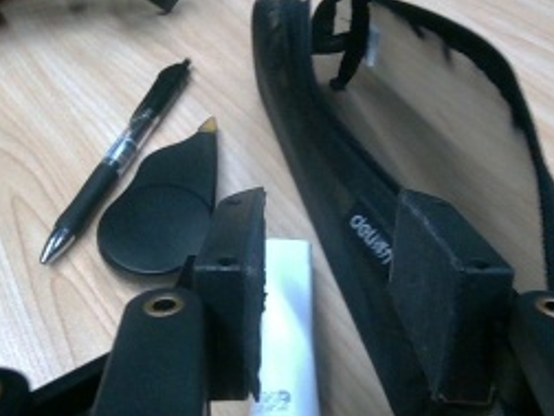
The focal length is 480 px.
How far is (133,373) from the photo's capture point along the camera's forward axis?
0.188 ft

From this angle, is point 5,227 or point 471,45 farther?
point 5,227

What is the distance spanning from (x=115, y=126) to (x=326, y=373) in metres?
0.17

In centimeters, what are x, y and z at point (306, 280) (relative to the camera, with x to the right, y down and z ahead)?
(1.2, 2.9, 19.0)

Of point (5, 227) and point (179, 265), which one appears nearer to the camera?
point (179, 265)

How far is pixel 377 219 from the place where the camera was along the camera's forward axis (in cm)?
14.5

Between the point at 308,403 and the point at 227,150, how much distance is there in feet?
0.46

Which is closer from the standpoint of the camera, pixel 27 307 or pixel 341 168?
pixel 341 168

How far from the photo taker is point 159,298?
2.83 inches

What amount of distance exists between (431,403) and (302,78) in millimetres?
121

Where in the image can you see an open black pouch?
(431,86)

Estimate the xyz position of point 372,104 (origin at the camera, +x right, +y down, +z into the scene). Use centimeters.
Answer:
(5.7, -6.1, 28.4)

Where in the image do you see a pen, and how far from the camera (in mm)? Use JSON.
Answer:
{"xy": [115, 161], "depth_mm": 231}

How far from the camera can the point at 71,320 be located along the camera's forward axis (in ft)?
0.63

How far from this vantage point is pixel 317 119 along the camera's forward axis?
6.42 inches

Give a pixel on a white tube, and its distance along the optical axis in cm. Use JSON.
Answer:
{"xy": [284, 351], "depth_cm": 16.6}

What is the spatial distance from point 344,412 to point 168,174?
0.415ft

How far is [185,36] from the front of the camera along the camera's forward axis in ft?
1.03

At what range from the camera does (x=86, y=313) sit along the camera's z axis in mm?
193

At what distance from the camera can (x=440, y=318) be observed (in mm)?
79
